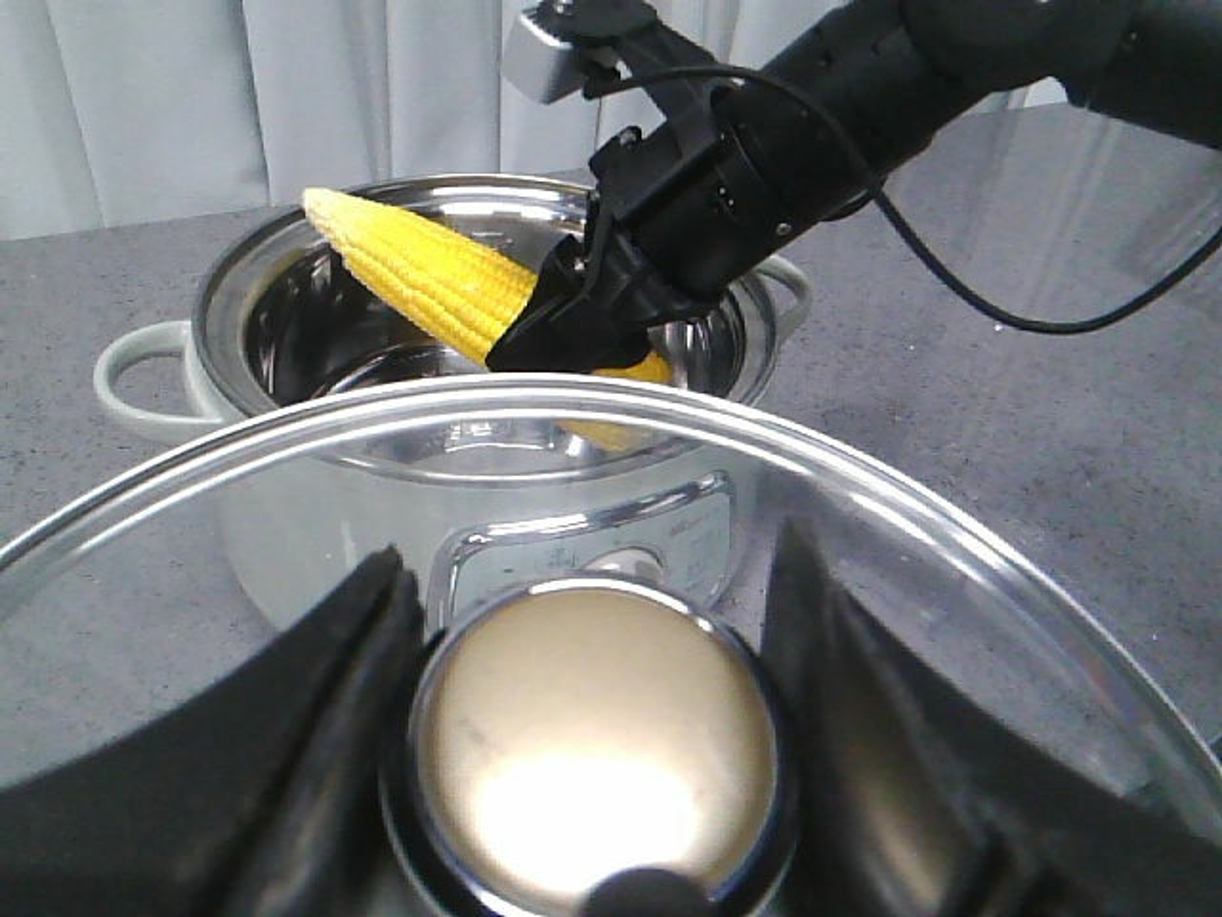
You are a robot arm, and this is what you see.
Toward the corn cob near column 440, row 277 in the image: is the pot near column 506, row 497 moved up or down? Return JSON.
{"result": "up"}
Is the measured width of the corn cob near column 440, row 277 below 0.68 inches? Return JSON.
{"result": false}
